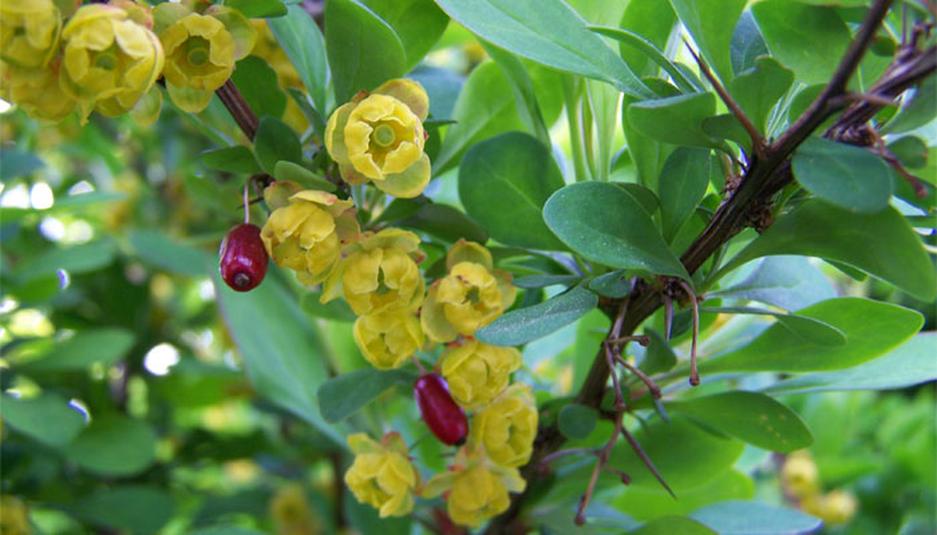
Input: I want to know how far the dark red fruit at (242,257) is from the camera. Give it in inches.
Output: 6.1
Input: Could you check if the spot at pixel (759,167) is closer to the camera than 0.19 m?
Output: yes
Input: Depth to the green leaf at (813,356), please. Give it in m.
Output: 0.166
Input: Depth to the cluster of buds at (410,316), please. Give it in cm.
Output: 15.9
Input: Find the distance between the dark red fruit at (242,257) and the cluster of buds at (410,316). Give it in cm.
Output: 2.1
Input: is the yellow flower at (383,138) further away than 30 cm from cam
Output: no
